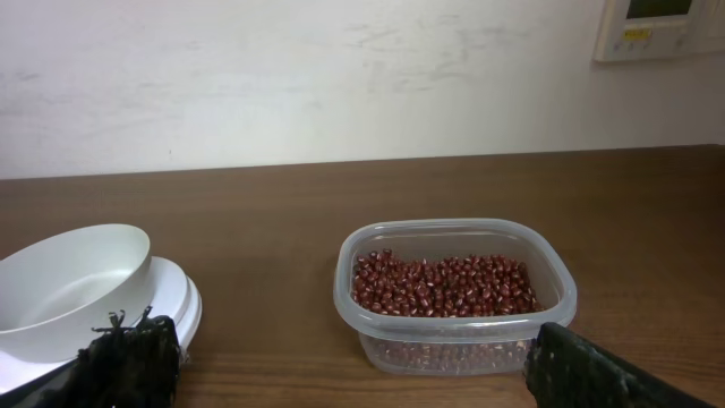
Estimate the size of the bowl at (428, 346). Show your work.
True size ~ 15.7 cm
Opposite edges: (333, 296), (576, 296)
Size in the image = 576 - 333 = 243 px
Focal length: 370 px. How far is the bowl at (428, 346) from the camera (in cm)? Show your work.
Distance from the camera = focal length * true size / size in the image = 370 * 15.7 / 243 = 23.9 cm
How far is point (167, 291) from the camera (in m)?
0.313
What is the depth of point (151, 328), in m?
0.084
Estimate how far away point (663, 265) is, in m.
0.358
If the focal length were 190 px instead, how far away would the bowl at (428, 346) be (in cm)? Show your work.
Distance from the camera = focal length * true size / size in the image = 190 * 15.7 / 243 = 12.3 cm
